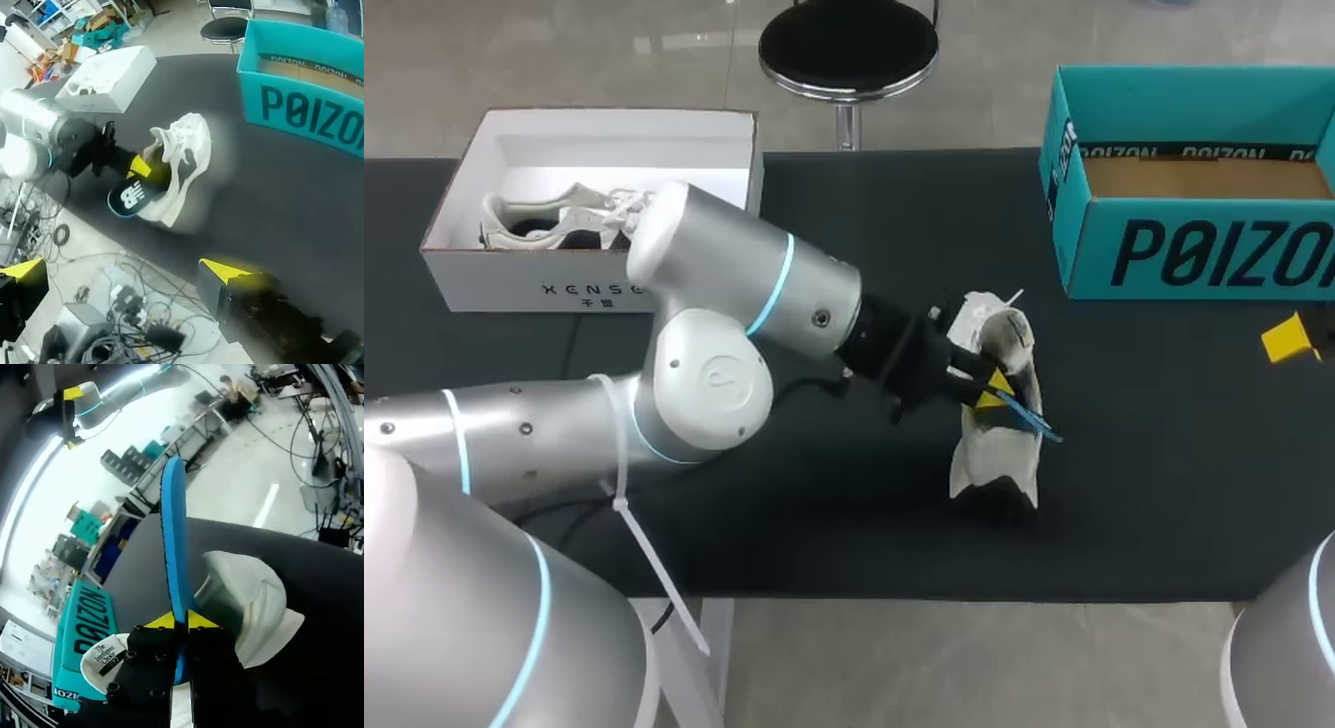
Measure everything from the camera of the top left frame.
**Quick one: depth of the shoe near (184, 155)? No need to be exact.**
The camera is 43 centimeters from the shoe near (184, 155).

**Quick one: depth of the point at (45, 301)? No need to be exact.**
The camera is 126 centimeters from the point at (45, 301).

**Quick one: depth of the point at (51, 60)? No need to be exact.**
The camera is 354 centimeters from the point at (51, 60).

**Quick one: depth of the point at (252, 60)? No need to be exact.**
The camera is 50 centimeters from the point at (252, 60).

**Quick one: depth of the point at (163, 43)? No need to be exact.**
The camera is 235 centimeters from the point at (163, 43).

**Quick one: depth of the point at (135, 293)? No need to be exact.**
The camera is 100 centimeters from the point at (135, 293).

